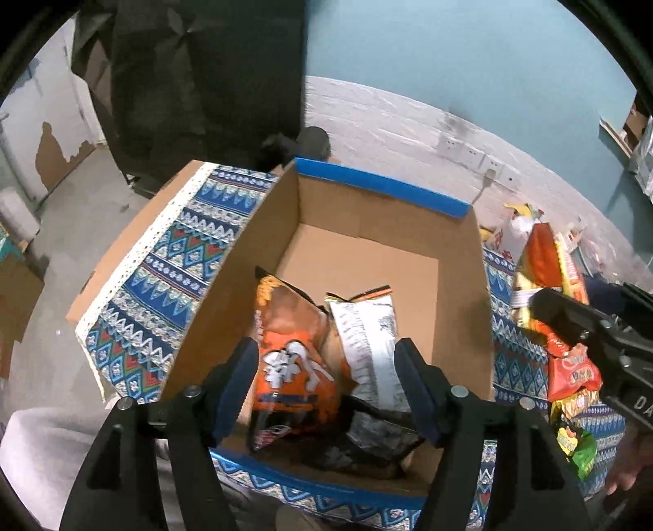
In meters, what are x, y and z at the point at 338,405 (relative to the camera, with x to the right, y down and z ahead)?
(0.012, 0.112, 0.195)

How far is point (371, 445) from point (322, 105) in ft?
3.162

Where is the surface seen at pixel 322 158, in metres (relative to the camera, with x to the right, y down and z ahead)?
(-0.008, -0.423, 0.838)

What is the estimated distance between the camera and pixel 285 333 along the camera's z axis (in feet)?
0.633

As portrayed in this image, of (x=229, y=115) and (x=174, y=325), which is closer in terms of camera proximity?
(x=174, y=325)

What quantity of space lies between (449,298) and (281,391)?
0.214m

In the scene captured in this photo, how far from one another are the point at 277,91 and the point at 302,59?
17.3 cm

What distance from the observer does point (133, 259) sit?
0.307 metres

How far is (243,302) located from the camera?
240 mm

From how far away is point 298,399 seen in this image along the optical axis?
6.59 inches

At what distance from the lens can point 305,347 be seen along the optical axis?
7.46 inches

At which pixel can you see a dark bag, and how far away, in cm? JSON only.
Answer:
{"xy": [367, 441], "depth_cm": 17.2}

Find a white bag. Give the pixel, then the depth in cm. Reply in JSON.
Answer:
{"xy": [369, 335], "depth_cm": 23.5}

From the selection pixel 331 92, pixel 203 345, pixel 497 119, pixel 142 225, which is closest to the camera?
pixel 203 345

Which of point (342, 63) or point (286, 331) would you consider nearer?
point (286, 331)

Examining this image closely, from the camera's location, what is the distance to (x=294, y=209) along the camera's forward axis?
32.8 cm

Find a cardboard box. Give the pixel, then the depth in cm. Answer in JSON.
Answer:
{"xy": [456, 261], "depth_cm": 26.9}

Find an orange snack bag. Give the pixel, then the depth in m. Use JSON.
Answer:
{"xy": [292, 347], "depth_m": 0.185}

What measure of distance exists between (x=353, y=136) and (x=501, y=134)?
1.776 ft

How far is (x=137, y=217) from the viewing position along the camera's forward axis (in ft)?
1.128

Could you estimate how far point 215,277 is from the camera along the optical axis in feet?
0.594
